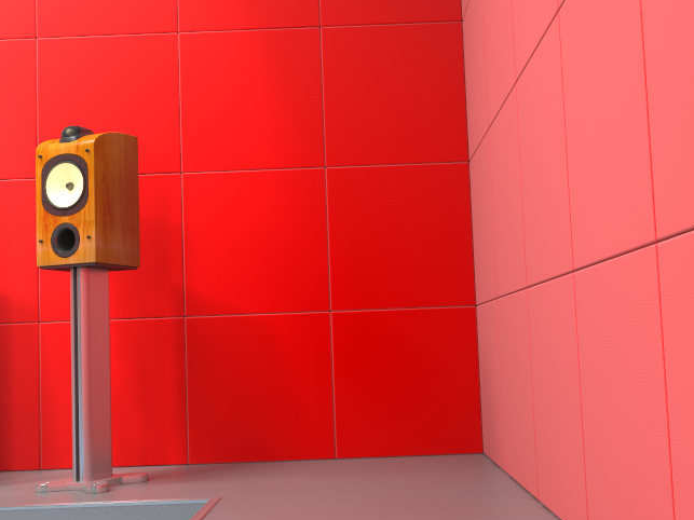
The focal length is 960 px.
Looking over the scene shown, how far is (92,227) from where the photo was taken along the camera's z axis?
273 cm

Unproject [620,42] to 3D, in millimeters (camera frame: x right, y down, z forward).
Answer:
(404, -322, 1417)

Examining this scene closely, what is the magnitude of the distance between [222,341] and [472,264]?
0.89 meters

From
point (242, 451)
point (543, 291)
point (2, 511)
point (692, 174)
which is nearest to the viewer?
point (692, 174)

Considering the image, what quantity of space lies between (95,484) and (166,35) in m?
1.59

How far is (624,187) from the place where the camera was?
1.42 meters

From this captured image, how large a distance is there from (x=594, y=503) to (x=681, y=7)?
0.91 meters

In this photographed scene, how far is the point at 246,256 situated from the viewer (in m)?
3.30

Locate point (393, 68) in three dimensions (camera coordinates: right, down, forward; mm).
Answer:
(162, -670, 3350)

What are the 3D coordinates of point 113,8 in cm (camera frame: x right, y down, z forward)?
(-82, -89, 338)

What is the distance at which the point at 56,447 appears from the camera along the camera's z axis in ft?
10.7

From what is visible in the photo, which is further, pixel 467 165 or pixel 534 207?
pixel 467 165

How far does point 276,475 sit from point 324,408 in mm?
416

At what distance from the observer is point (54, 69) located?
3366mm

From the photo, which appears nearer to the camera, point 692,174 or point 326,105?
point 692,174

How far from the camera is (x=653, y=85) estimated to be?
1268 millimetres

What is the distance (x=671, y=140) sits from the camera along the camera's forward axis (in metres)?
1.20

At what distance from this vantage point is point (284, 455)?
3.23m

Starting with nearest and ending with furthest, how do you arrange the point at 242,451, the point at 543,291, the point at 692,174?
1. the point at 692,174
2. the point at 543,291
3. the point at 242,451

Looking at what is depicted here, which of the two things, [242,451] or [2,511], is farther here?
[242,451]

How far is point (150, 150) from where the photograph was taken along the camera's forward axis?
3336 mm

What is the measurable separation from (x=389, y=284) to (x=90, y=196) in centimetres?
107

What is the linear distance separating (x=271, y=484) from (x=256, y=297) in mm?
794
